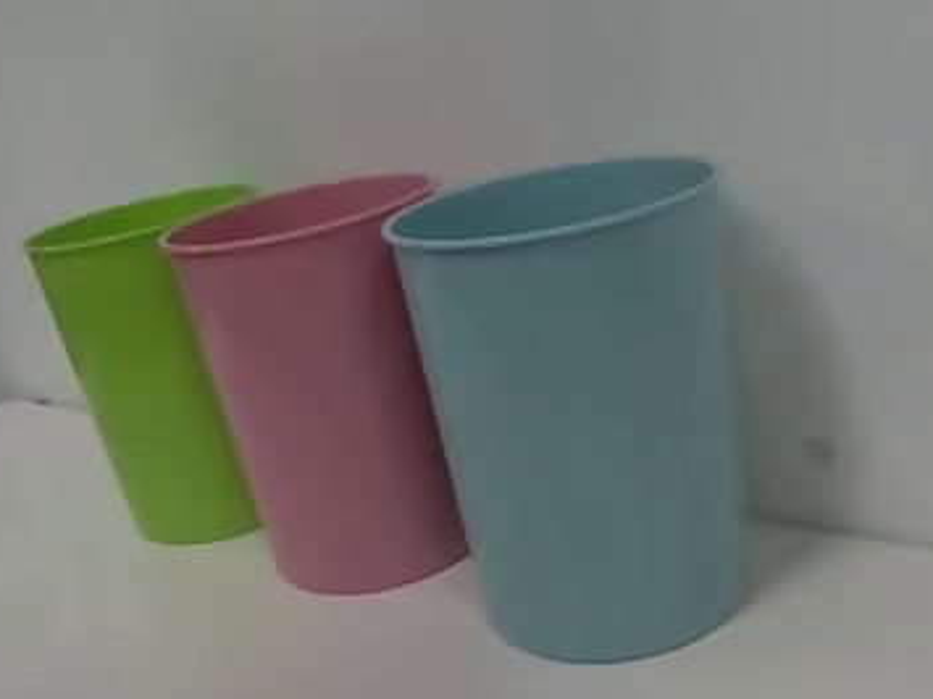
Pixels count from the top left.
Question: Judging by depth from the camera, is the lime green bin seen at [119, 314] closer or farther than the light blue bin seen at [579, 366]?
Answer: farther

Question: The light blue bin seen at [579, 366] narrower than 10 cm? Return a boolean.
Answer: false

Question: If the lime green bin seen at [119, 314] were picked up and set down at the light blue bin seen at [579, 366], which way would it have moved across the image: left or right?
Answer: right

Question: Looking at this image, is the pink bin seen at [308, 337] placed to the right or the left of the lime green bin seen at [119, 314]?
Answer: right

